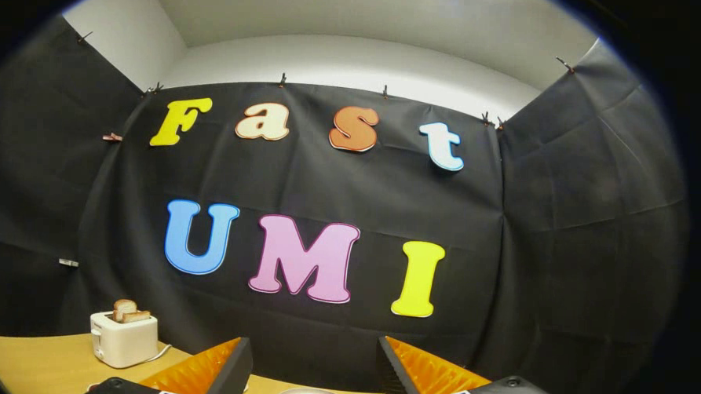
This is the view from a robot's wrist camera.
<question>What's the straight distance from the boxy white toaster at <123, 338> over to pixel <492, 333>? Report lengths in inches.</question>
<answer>45.7 in.</answer>
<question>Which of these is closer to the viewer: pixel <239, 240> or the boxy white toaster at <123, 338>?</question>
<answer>The boxy white toaster at <123, 338>.</answer>
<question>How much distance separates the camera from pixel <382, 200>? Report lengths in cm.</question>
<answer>91.4 cm.</answer>
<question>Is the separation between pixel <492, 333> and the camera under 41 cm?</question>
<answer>No.</answer>
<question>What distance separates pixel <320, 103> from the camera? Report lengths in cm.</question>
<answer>110.5 cm.</answer>
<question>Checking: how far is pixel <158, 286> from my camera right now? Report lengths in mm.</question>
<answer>723 mm.</answer>
